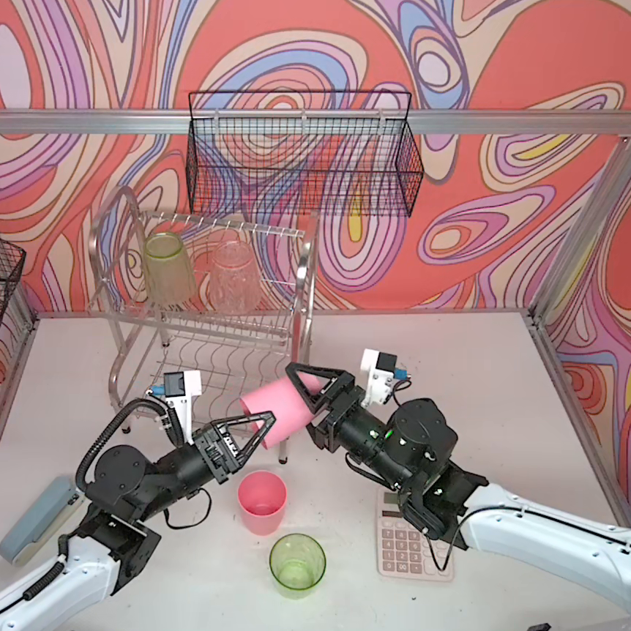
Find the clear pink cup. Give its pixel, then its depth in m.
(233, 270), 0.812 m
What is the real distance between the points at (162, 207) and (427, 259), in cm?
58.8
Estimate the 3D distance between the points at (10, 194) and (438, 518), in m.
0.954
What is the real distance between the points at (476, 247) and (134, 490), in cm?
93.0
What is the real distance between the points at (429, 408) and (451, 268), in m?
0.697
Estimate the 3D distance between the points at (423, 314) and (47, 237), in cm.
85.3
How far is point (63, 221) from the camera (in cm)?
109.0
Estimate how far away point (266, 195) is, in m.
1.070
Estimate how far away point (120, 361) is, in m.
0.963
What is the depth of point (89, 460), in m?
0.541
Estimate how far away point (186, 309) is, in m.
1.275
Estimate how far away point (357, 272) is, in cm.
120.5
